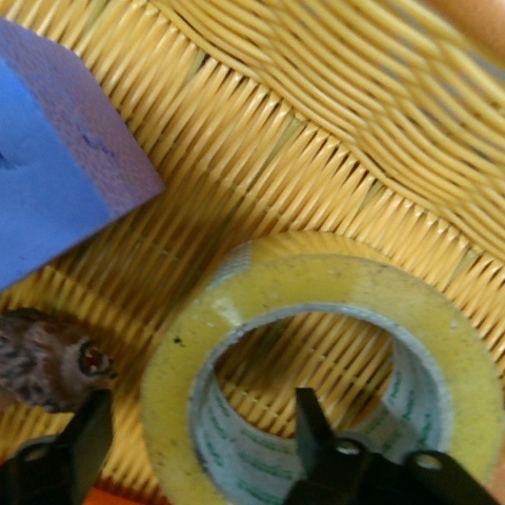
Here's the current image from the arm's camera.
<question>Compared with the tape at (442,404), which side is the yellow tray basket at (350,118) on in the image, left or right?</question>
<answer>left</answer>
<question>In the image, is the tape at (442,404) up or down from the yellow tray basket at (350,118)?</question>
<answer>down</answer>
